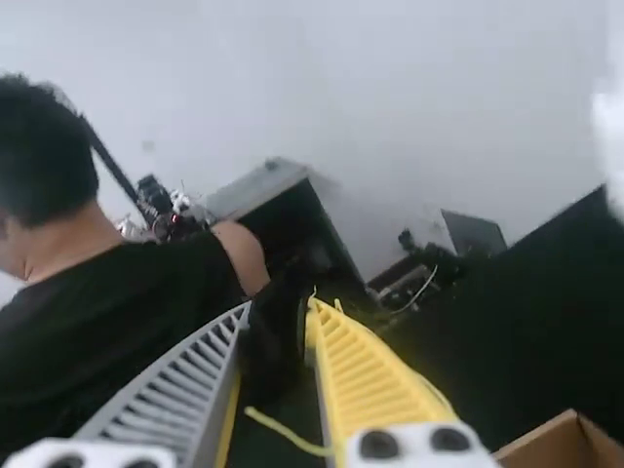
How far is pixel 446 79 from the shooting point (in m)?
1.062

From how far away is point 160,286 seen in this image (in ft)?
2.007

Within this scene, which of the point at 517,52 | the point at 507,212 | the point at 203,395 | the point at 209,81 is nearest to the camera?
the point at 203,395

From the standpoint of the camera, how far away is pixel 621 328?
387 mm

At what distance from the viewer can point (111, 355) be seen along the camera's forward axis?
1.834ft

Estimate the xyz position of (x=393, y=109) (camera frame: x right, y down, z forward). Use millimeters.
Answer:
(269, -348, 1306)

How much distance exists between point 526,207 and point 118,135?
4.147 ft

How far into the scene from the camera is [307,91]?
5.144 feet

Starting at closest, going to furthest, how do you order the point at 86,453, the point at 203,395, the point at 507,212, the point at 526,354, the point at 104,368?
the point at 86,453 < the point at 203,395 < the point at 526,354 < the point at 104,368 < the point at 507,212

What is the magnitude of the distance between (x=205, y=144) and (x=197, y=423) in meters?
1.552

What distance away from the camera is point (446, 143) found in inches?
46.86

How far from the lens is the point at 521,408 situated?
373 millimetres

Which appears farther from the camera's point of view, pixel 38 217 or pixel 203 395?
pixel 38 217

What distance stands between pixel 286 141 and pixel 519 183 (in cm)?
82.6

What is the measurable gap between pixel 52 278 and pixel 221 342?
1.825 feet

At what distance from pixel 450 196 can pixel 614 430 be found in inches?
40.71

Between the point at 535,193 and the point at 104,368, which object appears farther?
the point at 535,193

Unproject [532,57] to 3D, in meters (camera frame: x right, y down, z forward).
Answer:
(0.432, -0.320, 0.832)

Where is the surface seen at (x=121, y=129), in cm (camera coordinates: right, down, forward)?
(-60.8, -33.3, 150.0)

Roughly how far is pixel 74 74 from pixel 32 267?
1.069m

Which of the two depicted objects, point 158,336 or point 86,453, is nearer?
point 86,453

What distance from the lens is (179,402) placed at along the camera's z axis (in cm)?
9.2

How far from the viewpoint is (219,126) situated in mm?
1559
